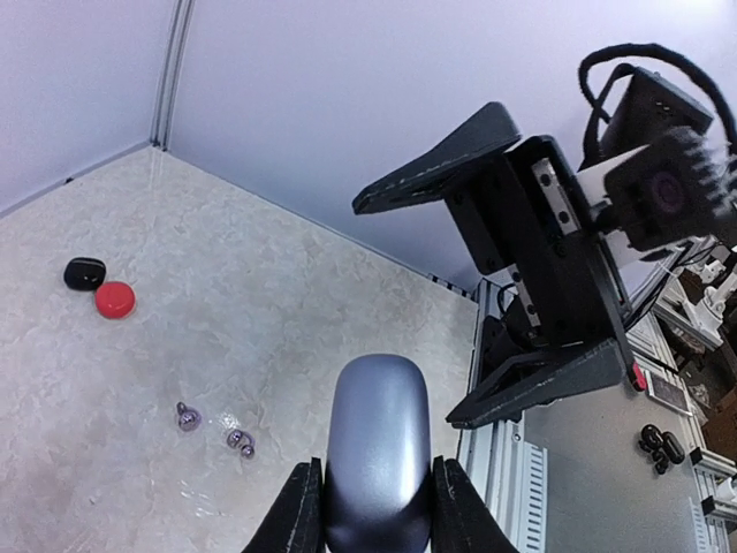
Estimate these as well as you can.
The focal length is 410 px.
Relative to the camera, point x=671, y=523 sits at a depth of 42 centimetres.
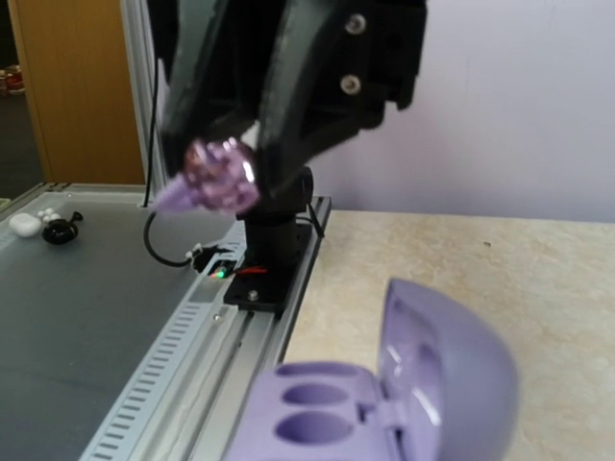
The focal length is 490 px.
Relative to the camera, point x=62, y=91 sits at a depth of 129 centimetres.
